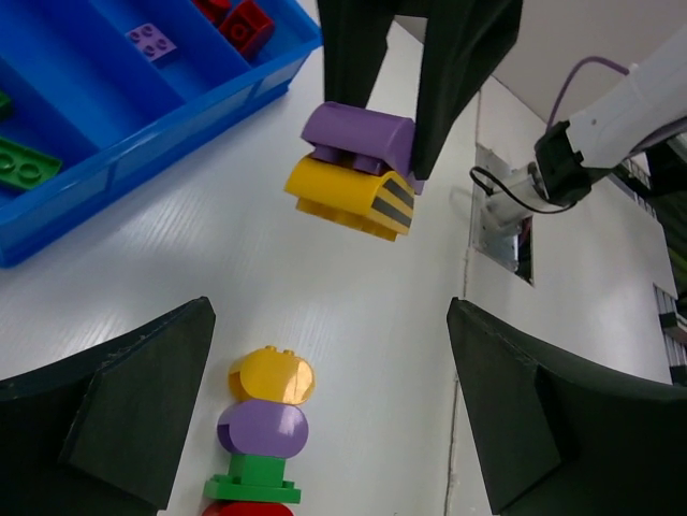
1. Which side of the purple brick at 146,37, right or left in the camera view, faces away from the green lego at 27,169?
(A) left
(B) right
(B) right
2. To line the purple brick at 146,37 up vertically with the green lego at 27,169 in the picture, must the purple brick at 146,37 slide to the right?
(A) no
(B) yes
(A) no
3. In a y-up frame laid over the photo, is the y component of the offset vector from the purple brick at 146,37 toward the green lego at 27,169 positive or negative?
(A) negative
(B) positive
(A) negative
